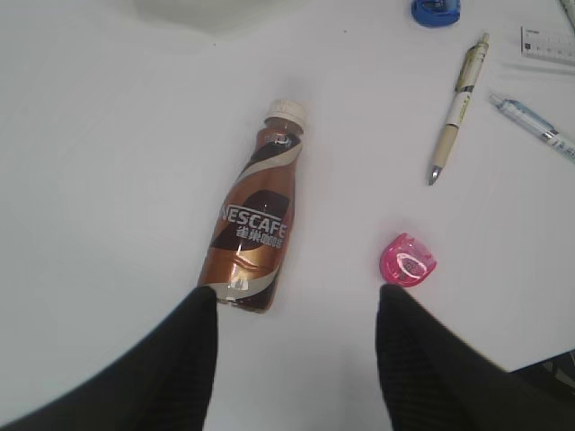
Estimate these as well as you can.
I'm checking: the spot at pixel x=48, y=357 further than 200 mm from the camera? (Y/N)
=> Y
Point to a pink pencil sharpener, then give the depth in millimetres.
=> x=410, y=262, 345 mm
The coffee bottle at x=259, y=211 and the spot at pixel x=374, y=254: distance?
=> The distance is about 110 mm.
how far away is the spot at pixel x=493, y=329 from the camera in this shot
=> Looks like 351 mm.
